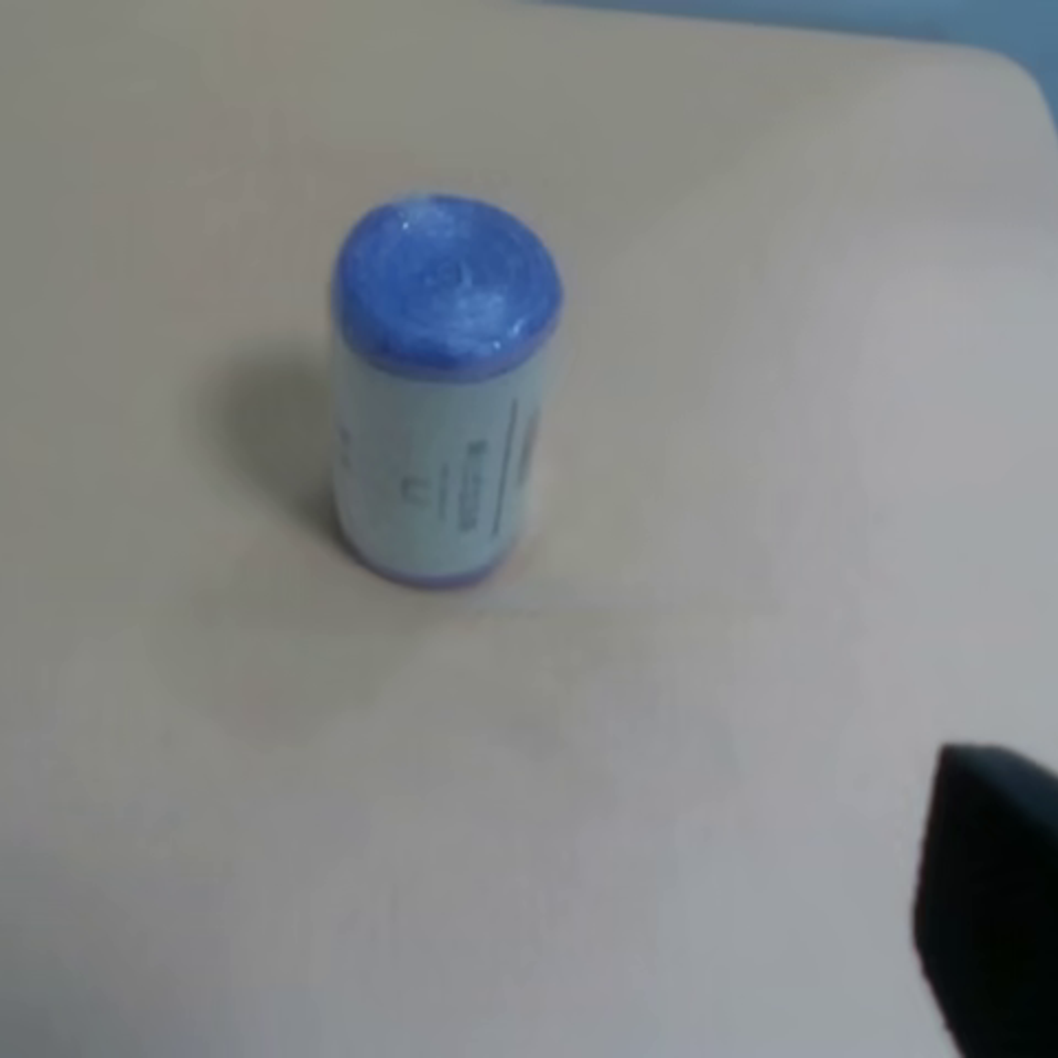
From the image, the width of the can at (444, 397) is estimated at 5.8 centimetres.
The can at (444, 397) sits 35.1 centimetres from the camera.
